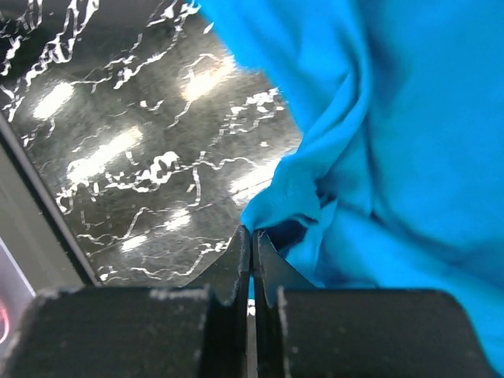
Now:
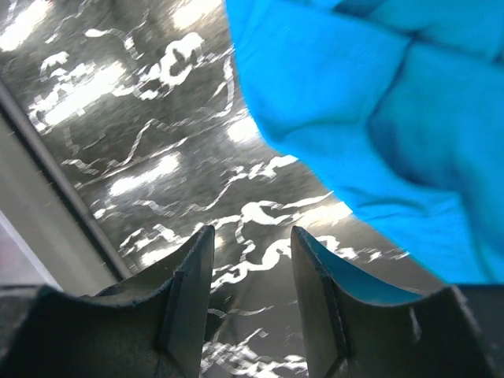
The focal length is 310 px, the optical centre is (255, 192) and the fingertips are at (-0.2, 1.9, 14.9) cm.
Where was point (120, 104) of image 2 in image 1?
[122, 195]
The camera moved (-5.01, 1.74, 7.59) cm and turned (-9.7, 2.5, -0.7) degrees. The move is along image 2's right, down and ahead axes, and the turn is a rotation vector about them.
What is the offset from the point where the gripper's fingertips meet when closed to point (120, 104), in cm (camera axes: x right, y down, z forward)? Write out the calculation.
Same point in image 1: (122, 195)
Lens distortion: small
Without the rotation = (122, 195) rotated by (9.7, -2.5, 0.7) degrees = (104, 140)
Parallax in y = 140 − 104 = 36 px
Pixels from centre = 140 − 192 = -52 px
Depth = (focal length × move down − pixels from centre × move ahead) ÷ parallax = (310 × 1.74 − (-52) × 7.59) ÷ 36 = (539.4 − (-394.68)) ÷ 36 = 934.08 ÷ 36 = 25.9 cm
Right of the camera = (x − centre x) × depth ÷ focal length = (120 − 255) × 25.9 ÷ 310 = -11.3 cm
Down from the camera = (y − centre y) × depth ÷ focal length = (104 − 192) × 25.9 ÷ 310 = -7.4 cm
Offset = (right, down, depth) − fingertips = (-11.3, -7.4, 25.9) − (-0.2, 1.9, 14.9) = (-11.1, -9.3, 11.0) cm
Between the fingers? no
